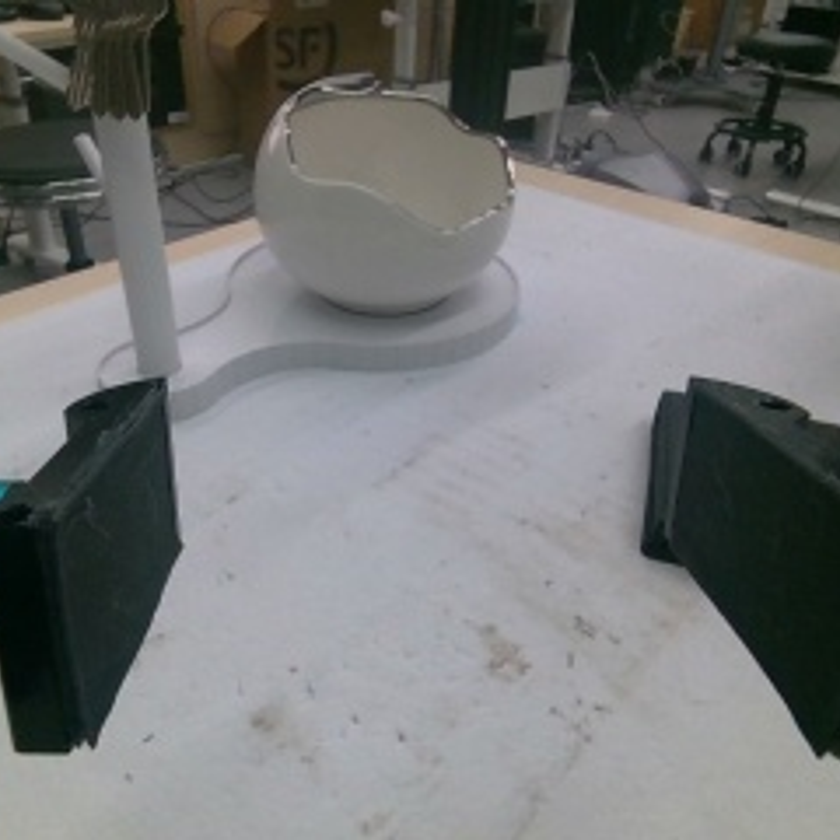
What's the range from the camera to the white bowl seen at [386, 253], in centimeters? ~35.6 centimeters
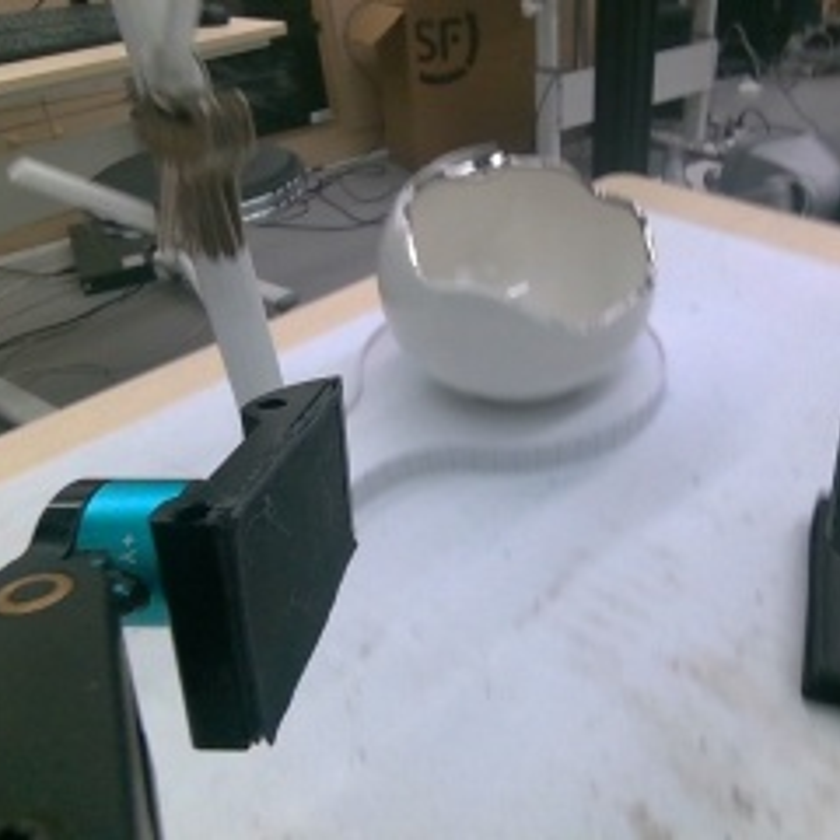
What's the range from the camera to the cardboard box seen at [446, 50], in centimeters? ~242.7 centimeters
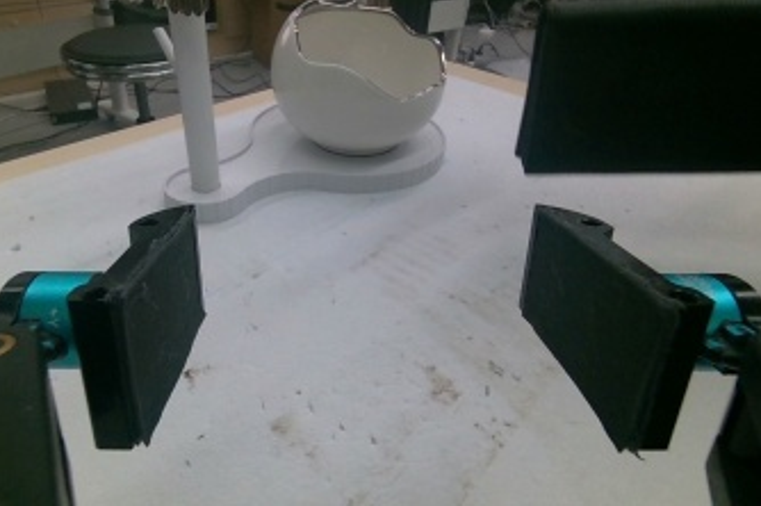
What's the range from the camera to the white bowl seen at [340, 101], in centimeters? ~34.0 centimeters
